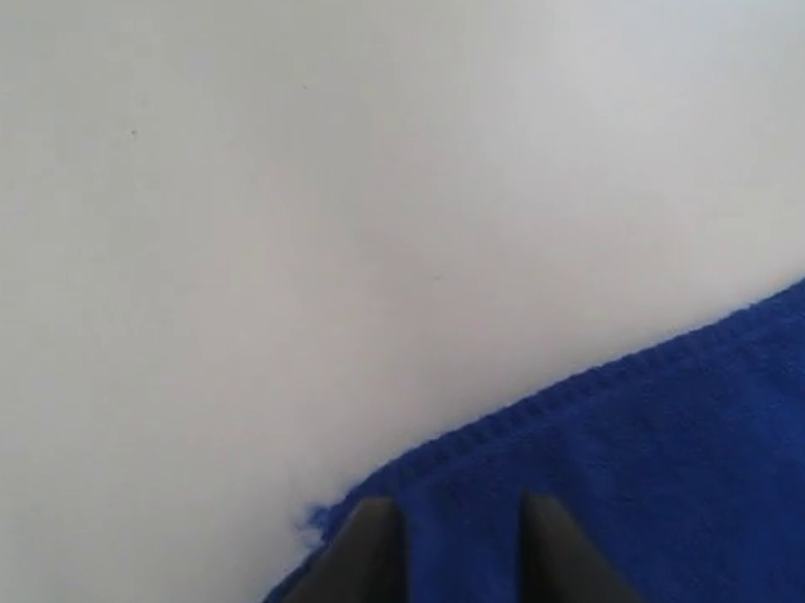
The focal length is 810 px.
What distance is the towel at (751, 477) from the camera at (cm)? 17.7
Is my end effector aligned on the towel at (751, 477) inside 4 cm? No
